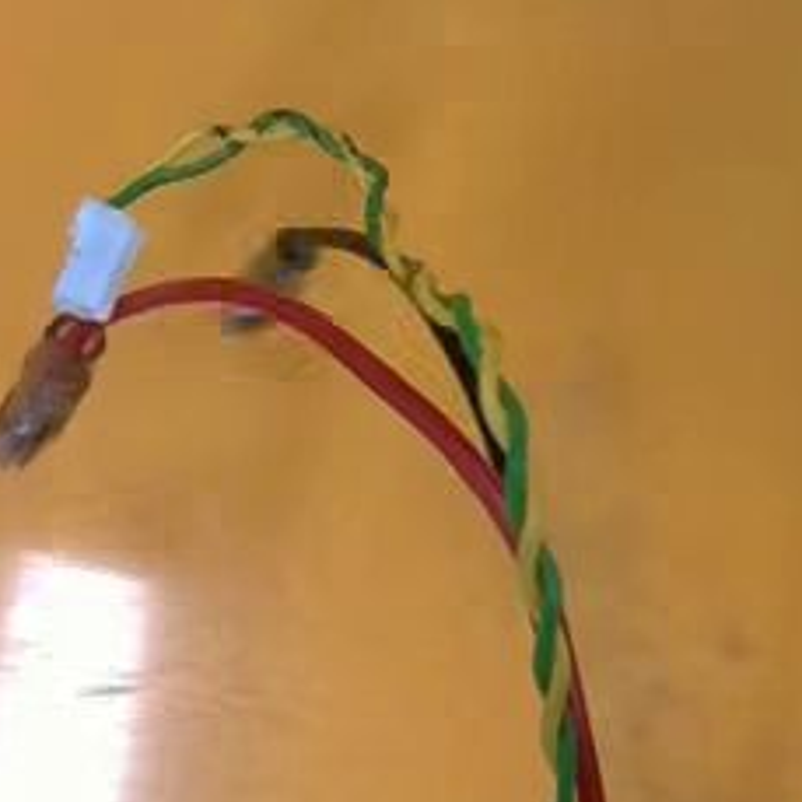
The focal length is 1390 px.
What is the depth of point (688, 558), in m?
0.168
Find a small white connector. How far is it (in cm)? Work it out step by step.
Location: (103, 250)
Edge pixels: (69, 313), (117, 212)
Apparent size = √((117 - 69)² + (313 - 212)²) = 112 px
Actual size ≈ 1.3 cm
Distance = focal length × actual size / apparent size = 1390 × 1.3 / 112 = 16.1 cm
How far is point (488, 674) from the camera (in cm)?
17.1
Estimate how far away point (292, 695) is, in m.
0.171
